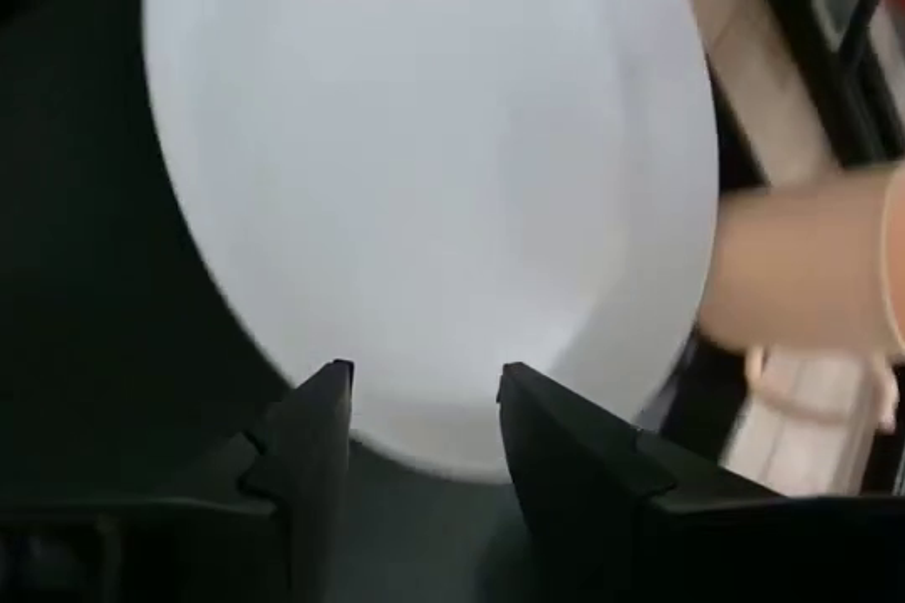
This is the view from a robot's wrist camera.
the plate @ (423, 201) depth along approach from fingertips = 10.8 centimeters
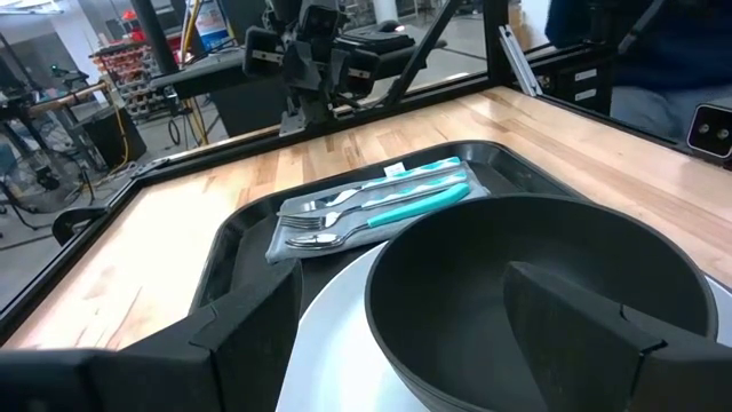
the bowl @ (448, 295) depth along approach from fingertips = 11.4 centimeters
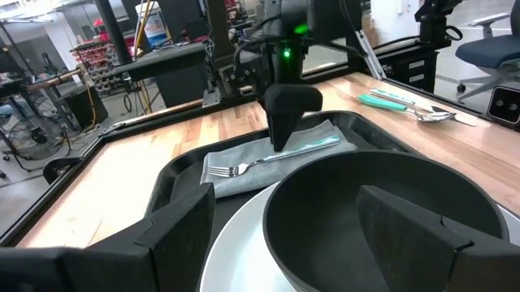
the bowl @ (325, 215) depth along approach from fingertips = 11.6 centimeters
